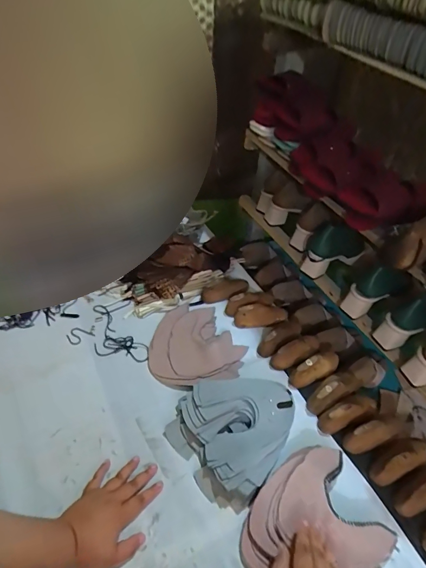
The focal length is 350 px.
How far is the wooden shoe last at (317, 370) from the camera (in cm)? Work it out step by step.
Edges: (288, 381), (338, 357)
True size ≈ 12.2 cm
Size in pixels = √((338 - 288)² + (381 - 357)²) = 55 px
Depth = focal length · true size / size in pixels = 350 · 12.2 / 55 = 77.6 cm
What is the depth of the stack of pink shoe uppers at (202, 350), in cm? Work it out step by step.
Edges: (148, 347), (247, 348)
True size ≈ 22.5 cm
Size in pixels = √((247 - 148)² + (348 - 347)²) = 99 px
Depth = focal length · true size / size in pixels = 350 · 22.5 / 99 = 79.5 cm
